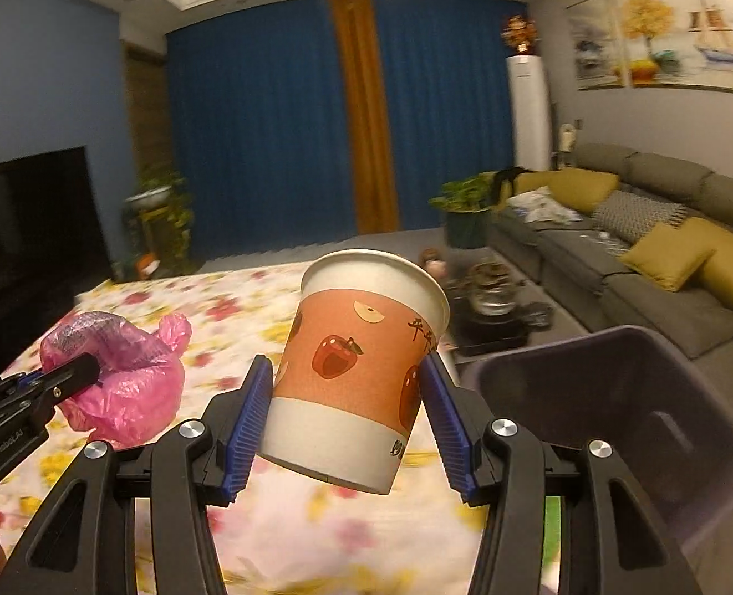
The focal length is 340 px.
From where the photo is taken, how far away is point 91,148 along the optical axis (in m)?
1.47

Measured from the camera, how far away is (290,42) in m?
2.38

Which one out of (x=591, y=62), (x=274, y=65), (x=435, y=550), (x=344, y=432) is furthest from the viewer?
(x=274, y=65)

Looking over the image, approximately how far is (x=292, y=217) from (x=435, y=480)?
301.8cm

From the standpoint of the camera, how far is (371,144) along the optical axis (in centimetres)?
284.3

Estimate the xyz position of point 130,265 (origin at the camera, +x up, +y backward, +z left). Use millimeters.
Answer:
(174, -1642, 1367)

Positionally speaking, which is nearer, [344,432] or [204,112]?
[344,432]

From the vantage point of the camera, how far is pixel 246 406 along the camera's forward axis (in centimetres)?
8.8

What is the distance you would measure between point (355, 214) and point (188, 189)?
1627mm

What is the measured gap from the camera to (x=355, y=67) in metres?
2.54

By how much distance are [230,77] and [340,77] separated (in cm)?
100.6

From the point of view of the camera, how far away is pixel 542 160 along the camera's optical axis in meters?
2.68

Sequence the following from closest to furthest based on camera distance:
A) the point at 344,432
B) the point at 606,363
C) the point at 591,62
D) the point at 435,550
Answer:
the point at 344,432 < the point at 435,550 < the point at 606,363 < the point at 591,62

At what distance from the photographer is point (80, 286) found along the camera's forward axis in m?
1.28

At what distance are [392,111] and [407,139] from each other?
11.55 inches

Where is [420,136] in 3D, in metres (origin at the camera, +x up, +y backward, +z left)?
(1.448, -2.830, -0.500)

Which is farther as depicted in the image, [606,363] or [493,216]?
[493,216]

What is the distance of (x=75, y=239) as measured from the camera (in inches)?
48.56

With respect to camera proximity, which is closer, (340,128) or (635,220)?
(635,220)

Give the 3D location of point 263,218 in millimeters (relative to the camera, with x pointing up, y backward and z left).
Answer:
(727, -3010, 952)

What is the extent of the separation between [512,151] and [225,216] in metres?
2.83

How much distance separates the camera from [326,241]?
3.16 m

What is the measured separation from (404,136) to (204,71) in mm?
1980
